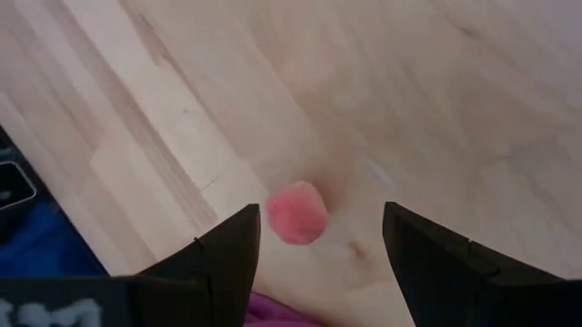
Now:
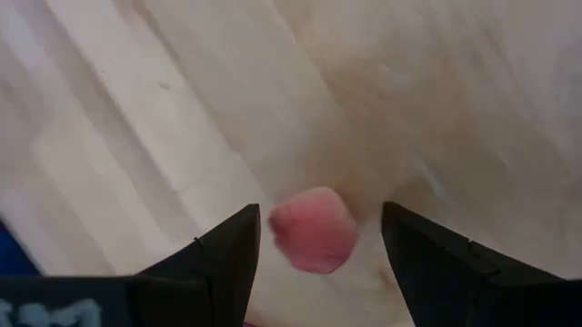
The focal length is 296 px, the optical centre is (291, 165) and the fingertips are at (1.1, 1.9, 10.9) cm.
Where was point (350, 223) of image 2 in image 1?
[322, 207]
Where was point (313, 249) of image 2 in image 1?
[296, 226]
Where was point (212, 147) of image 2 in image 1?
[223, 154]
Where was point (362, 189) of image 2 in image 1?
[330, 181]
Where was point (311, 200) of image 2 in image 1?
[294, 191]
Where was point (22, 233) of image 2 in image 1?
[79, 226]
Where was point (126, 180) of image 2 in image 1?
[161, 182]
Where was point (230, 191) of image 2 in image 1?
[238, 187]
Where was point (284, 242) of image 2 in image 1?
[275, 221]
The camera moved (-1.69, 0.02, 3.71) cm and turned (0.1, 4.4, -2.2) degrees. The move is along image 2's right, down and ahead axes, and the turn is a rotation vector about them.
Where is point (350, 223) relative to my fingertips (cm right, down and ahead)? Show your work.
In image 1: (322, 207)
Lens distortion: small
Without the rotation = (322, 207) rotated by (-0.1, -4.4, 2.2) degrees = (298, 208)
Shift in x = 298 - 350 = -52 px
Pixels from centre = 298 - 291 = 7 px
Depth = (focal length * move right - pixels from centre * move ahead) / shift = (296 * (-1.69) - 7 * 3.71) / (-52) = (-500.24 - 25.97) / (-52) = -526.21 / (-52) = 10.1 cm
Right of the camera = (x - centre x) * depth / focal length = (350 - 291) * 10.1 / 296 = 2.0 cm
Down from the camera = (y - centre y) * depth / focal length = (223 - 165) * 10.1 / 296 = 2.0 cm
Offset = (right, down, depth) - fingertips = (2.0, 2.0, 10.1) - (1.1, 1.9, 10.9) = (0.9, 0.1, -0.8) cm
Would the fingertips close on that exact spot? yes
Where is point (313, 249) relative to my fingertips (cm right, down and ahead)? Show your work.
In image 1: (296, 226)
Lens distortion: small
Without the rotation = (296, 226) rotated by (-0.1, -4.4, 2.2) degrees = (271, 226)
Shift in x = 271 - 313 = -42 px
Pixels from centre = 271 - 291 = -20 px
Depth = (focal length * move right - pixels from centre * move ahead) / shift = (296 * (-1.69) - (-20) * 3.71) / (-42) = (-500.24 - (-74.2)) / (-42) = -426.04 / (-42) = 10.1 cm
Right of the camera = (x - centre x) * depth / focal length = (313 - 291) * 10.1 / 296 = 0.8 cm
Down from the camera = (y - centre y) * depth / focal length = (249 - 165) * 10.1 / 296 = 2.9 cm
Offset = (right, down, depth) - fingertips = (0.8, 2.9, 10.1) - (1.1, 1.9, 10.9) = (-0.3, 1.0, -0.8) cm
Would the fingertips close on that exact spot? yes
